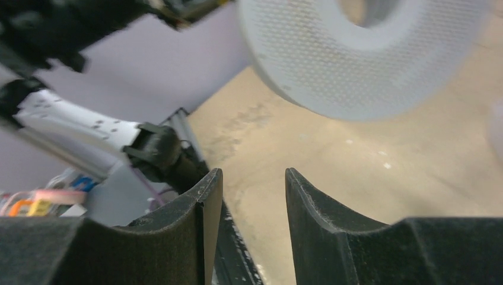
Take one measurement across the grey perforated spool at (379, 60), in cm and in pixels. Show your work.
Real size ≈ 16.9 cm
Endpoints: (251, 60), (462, 60)
Size in pixels = 462 - 251 = 211 px
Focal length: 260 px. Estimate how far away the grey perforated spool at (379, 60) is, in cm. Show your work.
Distance = focal length * real size / size in pixels = 260 * 16.9 / 211 = 20.8 cm
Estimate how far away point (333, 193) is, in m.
0.366
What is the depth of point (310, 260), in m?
0.082
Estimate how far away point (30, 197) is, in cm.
63.3
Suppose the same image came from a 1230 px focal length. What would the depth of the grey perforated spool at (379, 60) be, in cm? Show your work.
Distance = focal length * real size / size in pixels = 1230 * 16.9 / 211 = 98.5 cm
